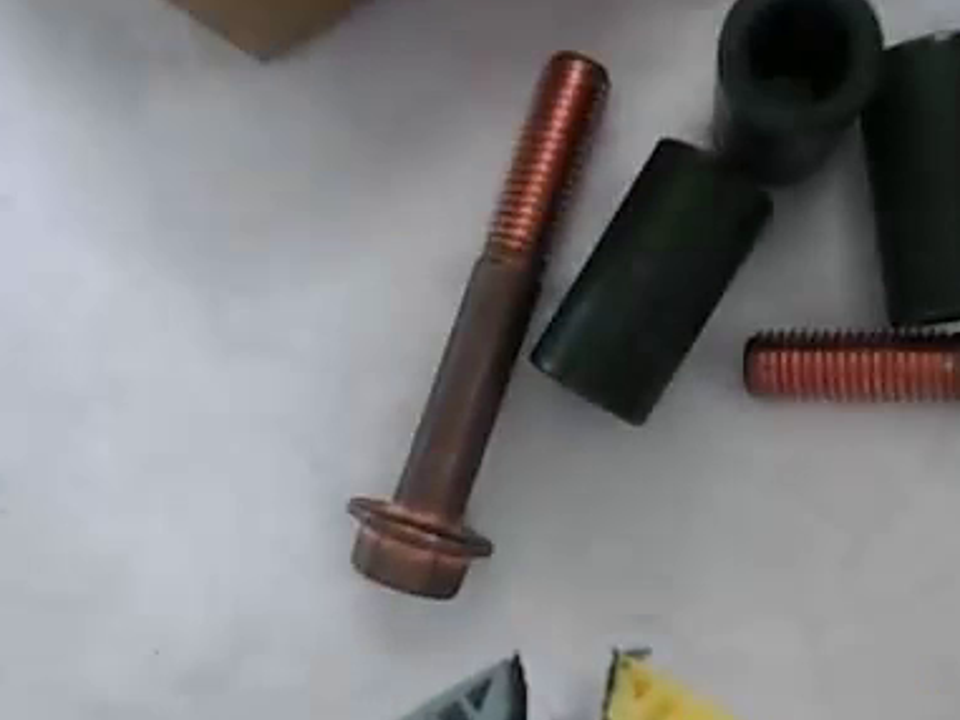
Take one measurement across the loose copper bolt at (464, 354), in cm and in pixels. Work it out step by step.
Physical size ≈ 6.5 cm
Endpoints: (404, 590), (525, 119)
Apparent size = √((525 - 404)² + (590 - 119)²) = 486 px
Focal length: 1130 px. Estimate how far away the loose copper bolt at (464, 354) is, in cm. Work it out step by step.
Distance from the camera = focal length × physical size / apparent size = 1130 × 6.5 / 486 = 15.1 cm
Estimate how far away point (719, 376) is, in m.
0.158
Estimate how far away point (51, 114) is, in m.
0.162
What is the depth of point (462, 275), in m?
0.159
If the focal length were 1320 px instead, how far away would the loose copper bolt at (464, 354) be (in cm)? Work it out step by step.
Distance from the camera = focal length × physical size / apparent size = 1320 × 6.5 / 486 = 17.7 cm
